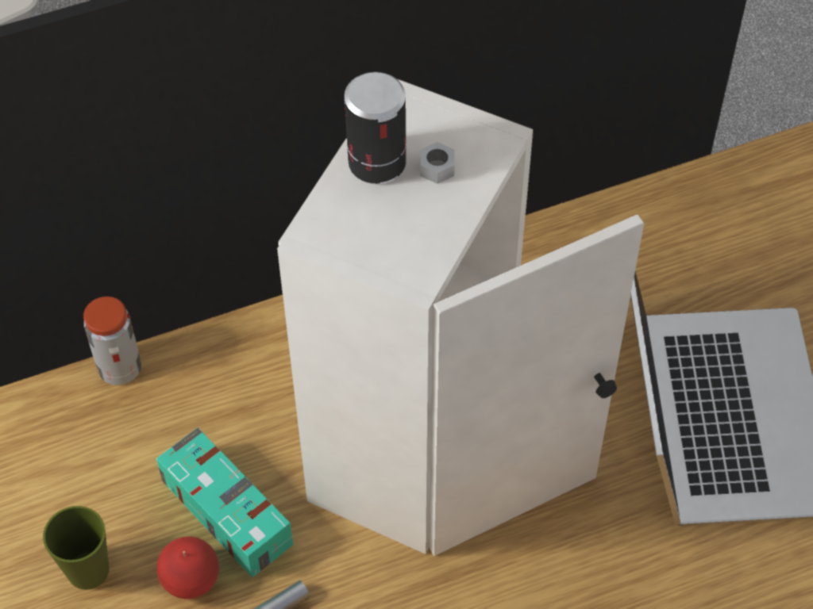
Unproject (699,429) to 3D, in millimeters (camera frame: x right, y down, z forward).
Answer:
(418, 178, 2409)

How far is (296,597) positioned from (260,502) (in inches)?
5.39

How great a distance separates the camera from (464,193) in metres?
1.897

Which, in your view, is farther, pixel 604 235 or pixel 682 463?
pixel 682 463

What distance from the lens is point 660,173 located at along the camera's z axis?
8.796 ft

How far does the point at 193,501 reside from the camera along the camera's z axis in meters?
2.303

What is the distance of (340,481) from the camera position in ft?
7.413

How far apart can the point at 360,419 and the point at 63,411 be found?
565 millimetres

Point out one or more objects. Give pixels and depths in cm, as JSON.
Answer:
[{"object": "box", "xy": [225, 502], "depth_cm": 228.6}, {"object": "cup", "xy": [77, 542], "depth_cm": 229.3}]

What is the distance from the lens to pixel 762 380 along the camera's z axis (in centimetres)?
245.5

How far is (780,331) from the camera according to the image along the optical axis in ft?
8.204

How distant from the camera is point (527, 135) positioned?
76.48 inches

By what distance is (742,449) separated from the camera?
239.1 centimetres

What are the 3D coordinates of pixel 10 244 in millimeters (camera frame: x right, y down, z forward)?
(-617, -93, 2635)

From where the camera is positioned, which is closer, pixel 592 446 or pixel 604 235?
pixel 604 235

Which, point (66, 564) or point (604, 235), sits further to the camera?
point (66, 564)

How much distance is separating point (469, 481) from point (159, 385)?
538 mm

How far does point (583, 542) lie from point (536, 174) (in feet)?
2.968
